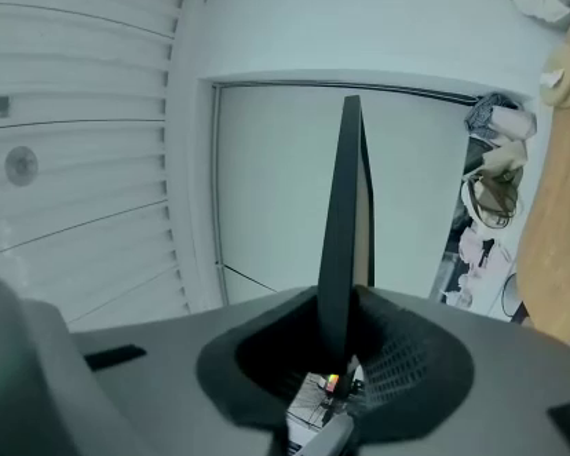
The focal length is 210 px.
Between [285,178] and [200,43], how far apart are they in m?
1.31

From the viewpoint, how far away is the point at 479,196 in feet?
2.38

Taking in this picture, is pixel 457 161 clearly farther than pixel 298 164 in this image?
No

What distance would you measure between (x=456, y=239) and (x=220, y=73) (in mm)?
1954

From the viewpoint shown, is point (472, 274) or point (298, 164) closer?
point (472, 274)

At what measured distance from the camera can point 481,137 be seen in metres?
0.70

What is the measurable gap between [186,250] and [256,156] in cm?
119.0

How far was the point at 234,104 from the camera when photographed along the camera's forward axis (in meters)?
1.53

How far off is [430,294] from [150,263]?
2388 mm

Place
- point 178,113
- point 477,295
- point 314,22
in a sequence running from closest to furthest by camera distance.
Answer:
point 314,22
point 477,295
point 178,113

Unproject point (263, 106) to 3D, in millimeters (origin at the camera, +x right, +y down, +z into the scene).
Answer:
(-194, -882, 1400)

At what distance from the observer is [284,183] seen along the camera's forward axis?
1.51m

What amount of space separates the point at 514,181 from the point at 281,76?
1.50 meters

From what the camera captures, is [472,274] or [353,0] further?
[472,274]

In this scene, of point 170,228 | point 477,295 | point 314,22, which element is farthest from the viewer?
point 170,228

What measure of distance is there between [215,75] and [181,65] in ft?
1.38

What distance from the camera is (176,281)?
2283 millimetres

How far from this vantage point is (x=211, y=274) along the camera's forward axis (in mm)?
2263

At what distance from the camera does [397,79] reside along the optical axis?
769 millimetres

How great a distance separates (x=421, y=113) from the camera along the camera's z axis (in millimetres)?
886

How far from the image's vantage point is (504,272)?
705 mm

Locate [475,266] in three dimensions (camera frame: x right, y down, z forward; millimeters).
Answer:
(1046, 275, 874)

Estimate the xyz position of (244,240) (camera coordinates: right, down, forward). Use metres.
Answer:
(-0.366, 0.114, 1.937)
